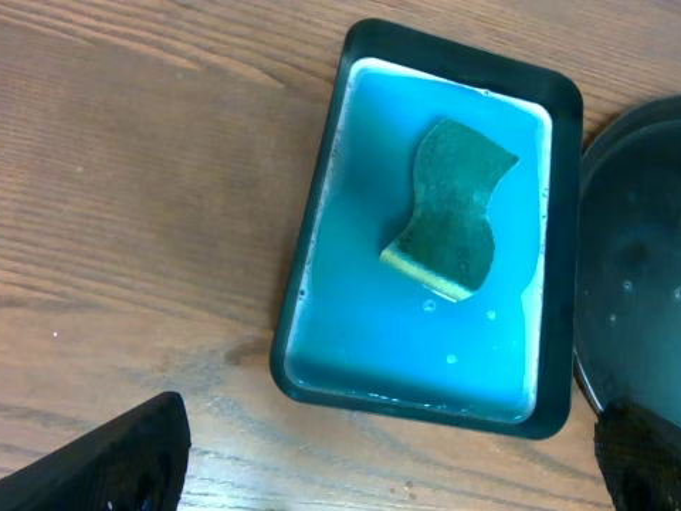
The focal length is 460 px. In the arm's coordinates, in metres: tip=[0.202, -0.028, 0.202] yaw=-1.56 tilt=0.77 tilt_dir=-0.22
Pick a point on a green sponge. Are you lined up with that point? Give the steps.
Green sponge: at (441, 250)
Going straight down, the gripper lands at: (320, 401)
Gap right in the image ≈ 0.074 m
Gap up in the image ≈ 0.096 m
Image right, in the arm's axes = (cos(yaw), sin(yaw)) = (cos(-1.56), sin(-1.56)) = (0.011, -1.000)
Image up, in the arm's axes = (-sin(yaw), cos(yaw)) = (1.000, 0.011)
Move = gap right * image right + gap up * image up = 0.074 * (0.011, -1.000) + 0.096 * (1.000, 0.011) = (0.097, -0.073) m
New position = tip + move = (0.202, -0.028) + (0.097, -0.073) = (0.299, -0.101) m
Distance to move = sqrt(0.097^2 + (-0.073)^2) = 0.121 m
Lined up (within 0.02 m)? 0.121 >= 0.02, so no
